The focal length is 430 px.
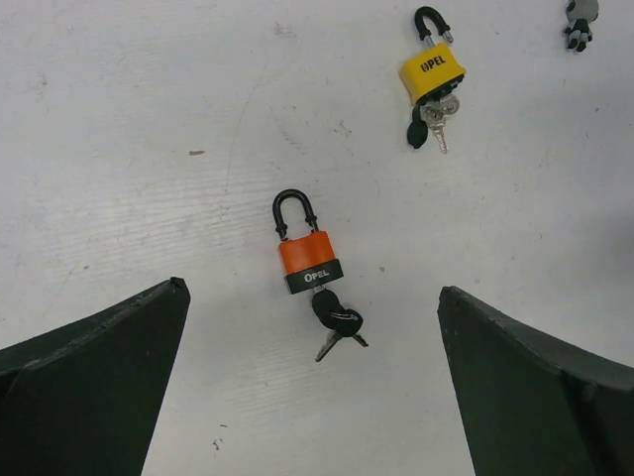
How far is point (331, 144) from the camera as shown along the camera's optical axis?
0.375 meters

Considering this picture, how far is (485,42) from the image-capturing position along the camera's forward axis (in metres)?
0.407

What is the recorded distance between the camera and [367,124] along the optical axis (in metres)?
0.382

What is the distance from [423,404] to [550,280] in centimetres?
17.3

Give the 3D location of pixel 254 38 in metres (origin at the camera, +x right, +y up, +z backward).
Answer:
(-0.053, 0.169, -0.366)

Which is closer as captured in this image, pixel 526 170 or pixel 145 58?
pixel 145 58

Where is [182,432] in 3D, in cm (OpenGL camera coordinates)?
(-10.8, -15.6, -34.3)

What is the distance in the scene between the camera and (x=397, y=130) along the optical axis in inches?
15.24

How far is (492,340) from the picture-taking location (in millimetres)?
99

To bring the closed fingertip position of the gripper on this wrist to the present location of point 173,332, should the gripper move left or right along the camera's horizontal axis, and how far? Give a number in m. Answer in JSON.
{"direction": "left", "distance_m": 0.045}

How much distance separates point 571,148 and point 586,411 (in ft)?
1.420

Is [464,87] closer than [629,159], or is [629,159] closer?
[464,87]

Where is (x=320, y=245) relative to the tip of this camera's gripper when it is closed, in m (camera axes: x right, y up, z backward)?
(0.005, 0.013, -0.200)

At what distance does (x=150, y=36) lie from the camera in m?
0.350

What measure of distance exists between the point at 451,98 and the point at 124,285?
12.52 inches

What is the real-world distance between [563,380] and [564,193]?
0.409 meters

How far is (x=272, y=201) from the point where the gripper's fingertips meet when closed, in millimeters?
223

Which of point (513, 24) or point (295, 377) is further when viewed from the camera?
point (513, 24)

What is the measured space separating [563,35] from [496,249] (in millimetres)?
229

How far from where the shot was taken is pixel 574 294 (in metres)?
0.416

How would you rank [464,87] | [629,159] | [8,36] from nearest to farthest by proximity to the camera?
[8,36] → [464,87] → [629,159]

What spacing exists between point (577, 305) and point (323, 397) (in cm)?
26.7

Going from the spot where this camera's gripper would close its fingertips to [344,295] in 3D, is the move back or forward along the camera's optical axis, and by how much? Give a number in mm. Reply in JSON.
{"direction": "forward", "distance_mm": 223}

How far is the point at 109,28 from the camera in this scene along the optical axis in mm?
344

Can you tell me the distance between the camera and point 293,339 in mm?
363

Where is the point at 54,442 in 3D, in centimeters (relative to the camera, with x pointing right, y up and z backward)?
(-5.0, -3.9, -8.1)

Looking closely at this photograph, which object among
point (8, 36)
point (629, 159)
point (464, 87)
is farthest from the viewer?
point (629, 159)
